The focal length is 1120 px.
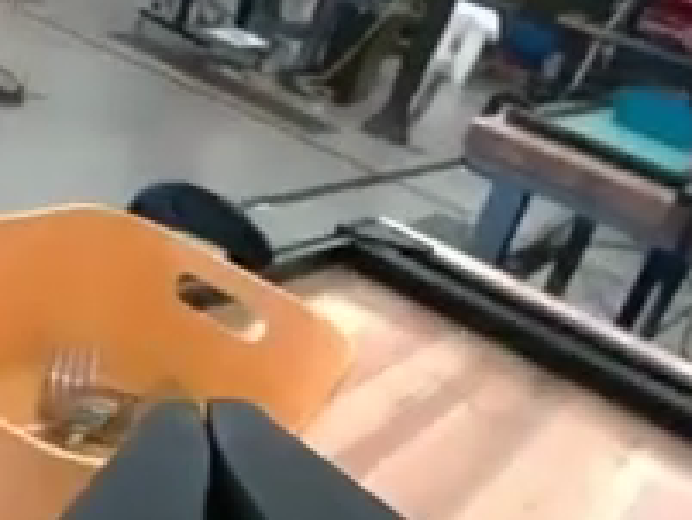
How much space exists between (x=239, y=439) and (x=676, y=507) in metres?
0.601

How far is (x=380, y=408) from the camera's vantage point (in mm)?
622

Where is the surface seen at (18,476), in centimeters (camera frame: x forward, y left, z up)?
(29.9, 9.0, -6.1)

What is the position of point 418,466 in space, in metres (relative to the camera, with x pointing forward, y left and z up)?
(0.570, -0.033, -0.102)

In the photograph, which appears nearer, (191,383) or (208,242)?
(191,383)

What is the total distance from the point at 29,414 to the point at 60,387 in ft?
0.073

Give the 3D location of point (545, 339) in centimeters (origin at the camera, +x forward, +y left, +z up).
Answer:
(80.0, -13.0, -5.4)

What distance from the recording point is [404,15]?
5157 mm

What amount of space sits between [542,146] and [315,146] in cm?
303.2

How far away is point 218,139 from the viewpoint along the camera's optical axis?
4.557 metres

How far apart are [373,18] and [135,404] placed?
483.2cm

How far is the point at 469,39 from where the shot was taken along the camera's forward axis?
5173mm

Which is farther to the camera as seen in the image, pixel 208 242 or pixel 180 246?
pixel 208 242

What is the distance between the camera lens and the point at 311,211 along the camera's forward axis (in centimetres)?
399.4

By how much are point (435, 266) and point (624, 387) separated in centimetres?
16.7

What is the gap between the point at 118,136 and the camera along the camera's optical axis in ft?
13.861

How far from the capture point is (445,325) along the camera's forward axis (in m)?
0.801

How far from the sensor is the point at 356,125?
5.161 meters

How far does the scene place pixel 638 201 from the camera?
182.9 centimetres

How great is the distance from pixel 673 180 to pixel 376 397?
54.07 inches
